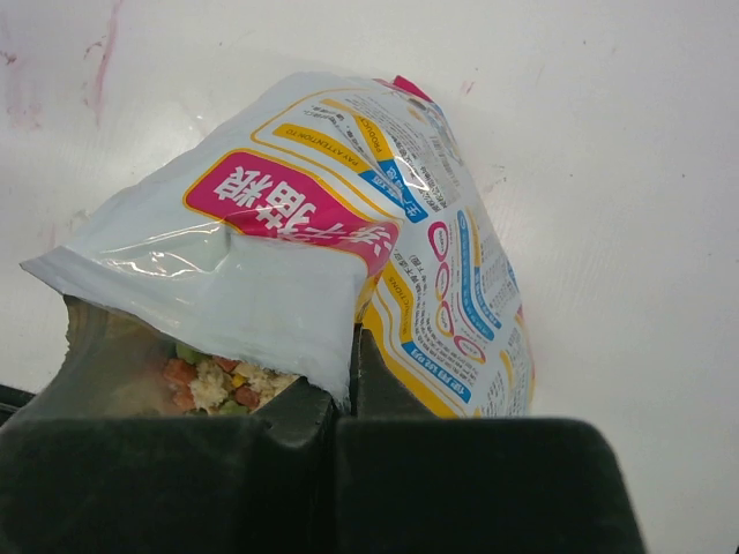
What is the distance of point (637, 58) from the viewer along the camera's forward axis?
414 millimetres

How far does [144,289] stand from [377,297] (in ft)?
0.242

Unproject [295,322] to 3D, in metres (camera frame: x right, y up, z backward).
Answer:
(-0.020, -0.011, -0.119)

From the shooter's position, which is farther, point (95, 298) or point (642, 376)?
point (642, 376)

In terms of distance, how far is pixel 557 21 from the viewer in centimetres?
41.0

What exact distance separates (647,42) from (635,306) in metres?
0.245

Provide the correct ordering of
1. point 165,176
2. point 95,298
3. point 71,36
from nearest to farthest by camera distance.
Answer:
point 95,298 → point 165,176 → point 71,36

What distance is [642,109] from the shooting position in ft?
1.366

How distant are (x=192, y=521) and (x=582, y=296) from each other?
0.445 meters

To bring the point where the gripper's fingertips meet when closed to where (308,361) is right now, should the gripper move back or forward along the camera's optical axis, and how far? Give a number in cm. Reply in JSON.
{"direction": "back", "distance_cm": 4.1}

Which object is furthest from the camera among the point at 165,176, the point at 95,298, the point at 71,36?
the point at 71,36

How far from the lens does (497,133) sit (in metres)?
0.413

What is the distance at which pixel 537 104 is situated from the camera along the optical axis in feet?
1.355

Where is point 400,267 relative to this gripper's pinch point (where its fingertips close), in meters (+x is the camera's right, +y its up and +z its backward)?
(0.016, 0.024, -0.023)

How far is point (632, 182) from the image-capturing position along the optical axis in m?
0.419

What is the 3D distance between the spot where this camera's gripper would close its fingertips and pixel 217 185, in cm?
7.1

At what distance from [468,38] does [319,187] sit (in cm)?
32.8

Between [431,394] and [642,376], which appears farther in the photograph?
[642,376]

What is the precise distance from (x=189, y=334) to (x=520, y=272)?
35.0 centimetres

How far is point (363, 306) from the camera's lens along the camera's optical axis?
0.139 metres

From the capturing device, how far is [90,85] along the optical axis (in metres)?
0.399

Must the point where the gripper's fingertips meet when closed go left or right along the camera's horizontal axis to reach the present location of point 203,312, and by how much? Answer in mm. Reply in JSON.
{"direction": "left", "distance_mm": 42}

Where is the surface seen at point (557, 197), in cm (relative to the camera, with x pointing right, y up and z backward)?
(17.1, 7.6, -41.8)

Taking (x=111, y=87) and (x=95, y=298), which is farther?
(x=111, y=87)

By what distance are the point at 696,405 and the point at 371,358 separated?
0.456 metres

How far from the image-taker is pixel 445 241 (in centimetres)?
19.7

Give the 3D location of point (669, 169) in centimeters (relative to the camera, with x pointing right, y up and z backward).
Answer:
(27.8, 10.3, -42.0)
